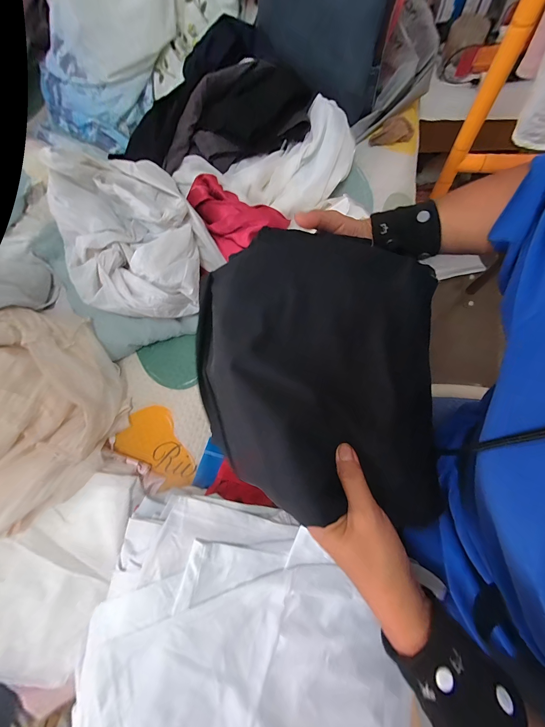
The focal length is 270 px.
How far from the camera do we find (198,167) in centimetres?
47.5

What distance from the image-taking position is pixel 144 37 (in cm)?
54.9

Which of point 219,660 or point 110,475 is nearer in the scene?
point 219,660

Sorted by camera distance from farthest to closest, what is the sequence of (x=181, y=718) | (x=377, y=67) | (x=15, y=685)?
(x=377, y=67), (x=15, y=685), (x=181, y=718)

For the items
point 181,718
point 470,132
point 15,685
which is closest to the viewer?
point 181,718

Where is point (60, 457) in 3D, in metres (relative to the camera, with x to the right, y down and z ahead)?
(-0.319, 0.142, 0.404)

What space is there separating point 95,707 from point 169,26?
41.96 inches

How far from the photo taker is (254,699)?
25.6 centimetres

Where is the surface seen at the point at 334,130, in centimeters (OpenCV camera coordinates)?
(11.1, -41.8, 48.2)

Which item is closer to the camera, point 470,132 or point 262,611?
point 262,611

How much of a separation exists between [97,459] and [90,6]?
828 mm

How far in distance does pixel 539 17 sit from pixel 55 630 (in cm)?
109.4

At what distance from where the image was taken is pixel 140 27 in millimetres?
539

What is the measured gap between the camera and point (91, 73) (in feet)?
1.904

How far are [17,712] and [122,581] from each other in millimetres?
288

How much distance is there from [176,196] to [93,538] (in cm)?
53.5

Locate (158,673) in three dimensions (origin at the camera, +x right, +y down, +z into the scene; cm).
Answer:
(-11.0, 30.0, 26.0)

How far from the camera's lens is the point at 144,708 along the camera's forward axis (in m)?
0.255

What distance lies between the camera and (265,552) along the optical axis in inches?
11.73

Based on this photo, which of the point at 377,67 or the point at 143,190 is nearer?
the point at 143,190

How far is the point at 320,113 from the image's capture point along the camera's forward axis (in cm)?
47.6

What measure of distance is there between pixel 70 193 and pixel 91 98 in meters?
0.423

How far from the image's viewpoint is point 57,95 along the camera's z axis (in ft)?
2.099
